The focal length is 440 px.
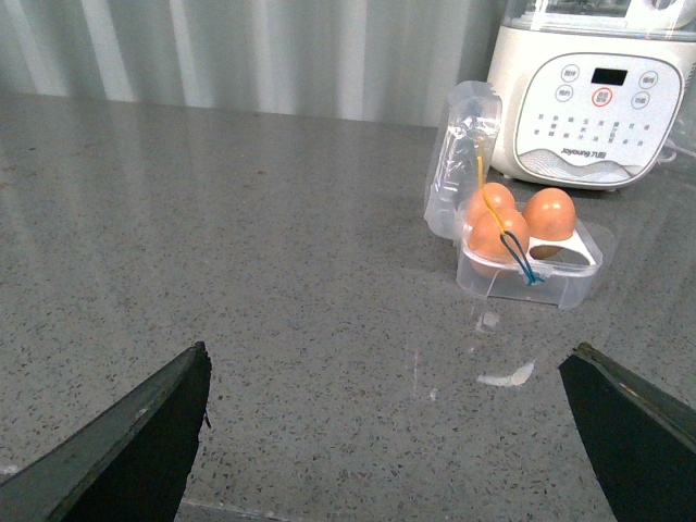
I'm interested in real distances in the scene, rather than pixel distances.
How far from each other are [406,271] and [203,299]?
0.161m

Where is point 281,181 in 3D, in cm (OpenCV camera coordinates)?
(-7.8, -10.2, 51.3)

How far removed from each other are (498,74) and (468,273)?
30.1cm

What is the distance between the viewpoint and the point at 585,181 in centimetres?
49.3

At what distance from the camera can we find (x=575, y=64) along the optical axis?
439 mm

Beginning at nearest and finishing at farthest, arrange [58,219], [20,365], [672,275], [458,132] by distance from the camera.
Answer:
[20,365], [458,132], [672,275], [58,219]

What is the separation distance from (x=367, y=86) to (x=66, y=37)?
0.539 m

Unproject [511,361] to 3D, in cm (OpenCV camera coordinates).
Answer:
(10.5, 6.0, 27.6)

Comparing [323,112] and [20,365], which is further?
[323,112]

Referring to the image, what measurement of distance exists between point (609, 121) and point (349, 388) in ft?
1.354

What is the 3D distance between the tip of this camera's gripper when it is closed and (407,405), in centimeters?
15.4

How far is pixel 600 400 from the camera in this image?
0.088 metres

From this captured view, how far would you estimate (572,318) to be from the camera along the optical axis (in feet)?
1.042

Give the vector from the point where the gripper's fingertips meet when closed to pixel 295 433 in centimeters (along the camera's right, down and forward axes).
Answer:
(-3.6, 6.5, 12.4)

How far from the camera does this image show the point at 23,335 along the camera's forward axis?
276mm

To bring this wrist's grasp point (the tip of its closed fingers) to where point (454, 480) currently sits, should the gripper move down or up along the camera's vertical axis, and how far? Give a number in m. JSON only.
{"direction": "down", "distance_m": 0.081}

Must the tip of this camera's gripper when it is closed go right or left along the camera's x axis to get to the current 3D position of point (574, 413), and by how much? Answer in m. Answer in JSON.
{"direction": "right", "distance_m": 0.042}

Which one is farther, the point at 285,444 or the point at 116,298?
the point at 116,298

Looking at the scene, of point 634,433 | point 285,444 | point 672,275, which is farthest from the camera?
point 672,275

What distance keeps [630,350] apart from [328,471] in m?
0.221

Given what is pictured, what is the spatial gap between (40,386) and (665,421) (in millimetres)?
287

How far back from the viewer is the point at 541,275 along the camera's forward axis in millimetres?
308

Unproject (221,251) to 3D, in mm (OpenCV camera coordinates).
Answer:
(-108, -14, 373)

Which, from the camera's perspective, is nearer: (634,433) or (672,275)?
(634,433)

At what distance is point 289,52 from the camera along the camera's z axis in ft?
2.384

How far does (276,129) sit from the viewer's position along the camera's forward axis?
2.303 ft

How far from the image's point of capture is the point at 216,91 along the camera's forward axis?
77.5cm
